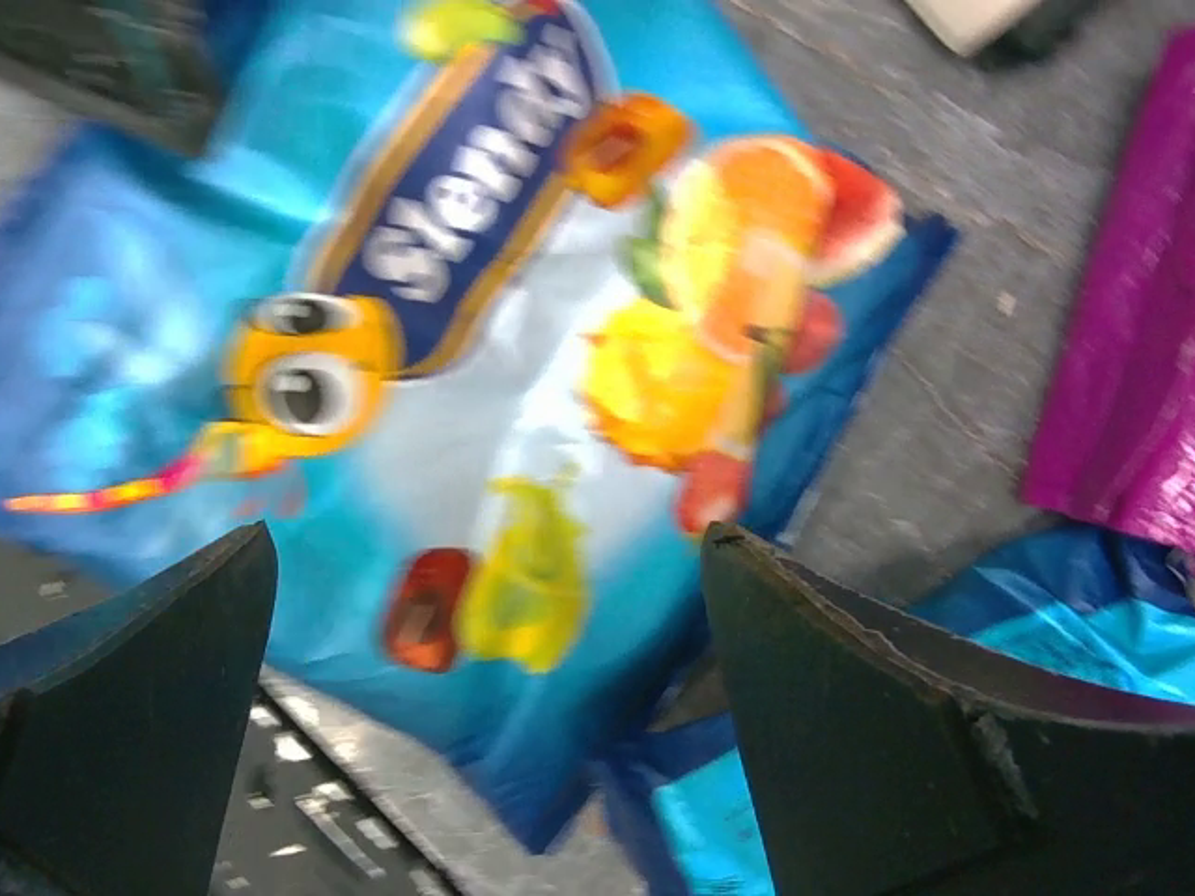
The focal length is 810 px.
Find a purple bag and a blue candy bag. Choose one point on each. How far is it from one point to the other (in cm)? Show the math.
Purple bag: at (1160, 447), depth ≈ 18.4 cm
Blue candy bag: at (430, 331), depth ≈ 16.3 cm
Gap in the image plane ≈ 16.8 cm
Depth gap = 18.4 - 16.3 = 2.1 cm
Straight-line distance = √(gap in the image plane² + depth gap²) = √(16.8² + 2.1²) = 16.9 cm
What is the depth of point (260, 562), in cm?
14.0
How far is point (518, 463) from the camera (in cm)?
17.3
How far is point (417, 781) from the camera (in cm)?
22.3
